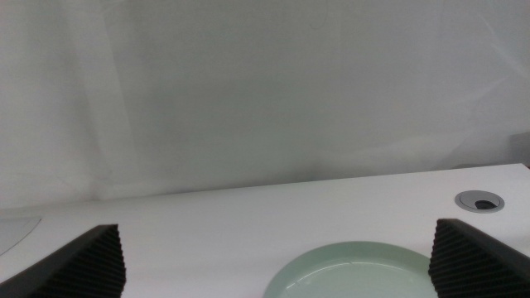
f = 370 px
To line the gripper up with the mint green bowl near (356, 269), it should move 92 millimetres to the right and 185 millimetres down.
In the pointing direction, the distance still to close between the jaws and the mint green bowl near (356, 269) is 233 millimetres.
